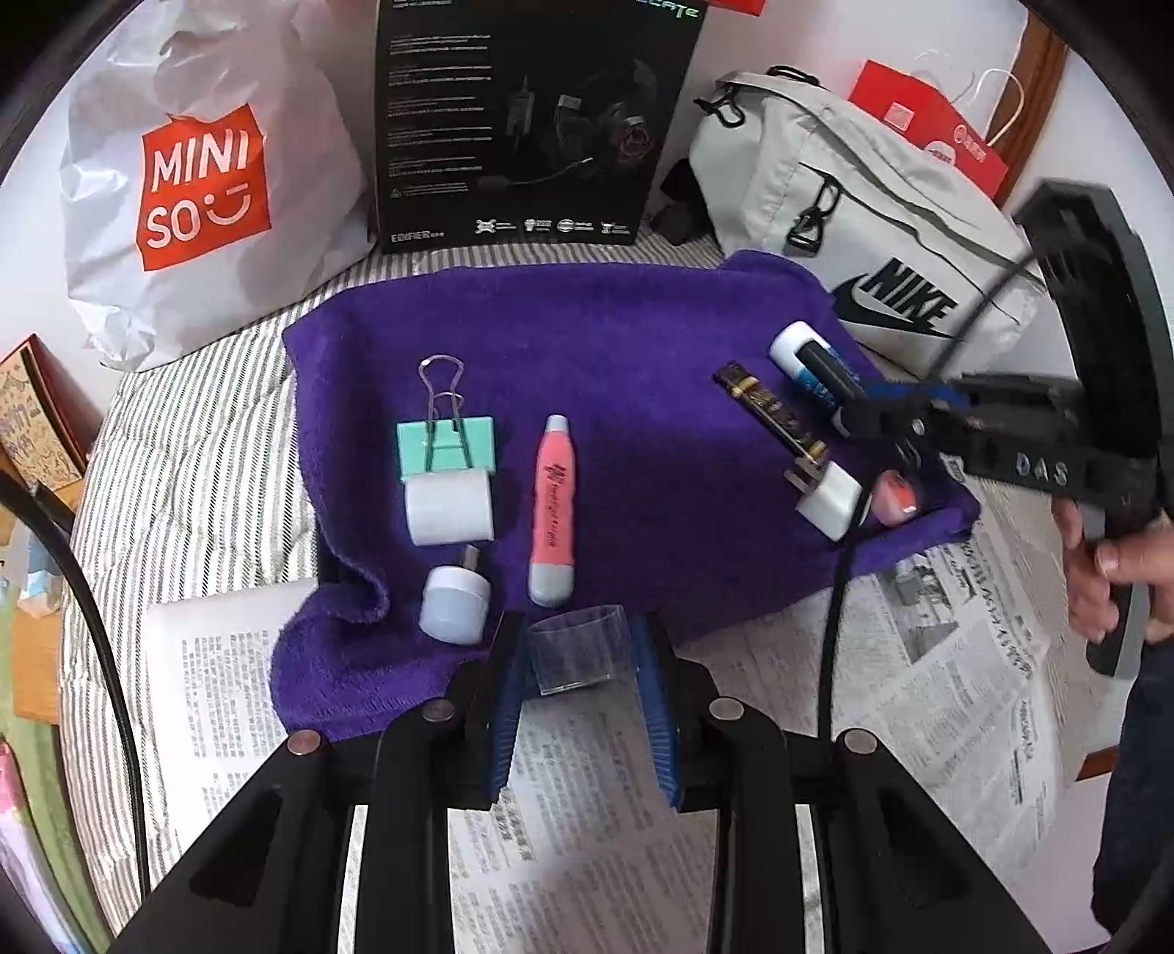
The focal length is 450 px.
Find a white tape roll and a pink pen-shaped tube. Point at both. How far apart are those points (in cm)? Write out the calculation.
White tape roll: pixel (450, 505), depth ≈ 15.9 cm
Pink pen-shaped tube: pixel (552, 558), depth ≈ 17.0 cm
Gap across the image ≈ 4.2 cm
Depth gap = 17.0 − 15.9 = 1.1 cm
Total distance = √(gap across the image² + depth gap²) = √(4.2² + 1.1²) = 4.3 cm
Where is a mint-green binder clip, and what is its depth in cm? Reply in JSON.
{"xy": [458, 442], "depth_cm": 18.6}
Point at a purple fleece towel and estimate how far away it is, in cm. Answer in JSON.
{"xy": [687, 521], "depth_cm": 20.3}
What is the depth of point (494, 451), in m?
0.193
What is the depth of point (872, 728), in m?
0.168
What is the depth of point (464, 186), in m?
0.251
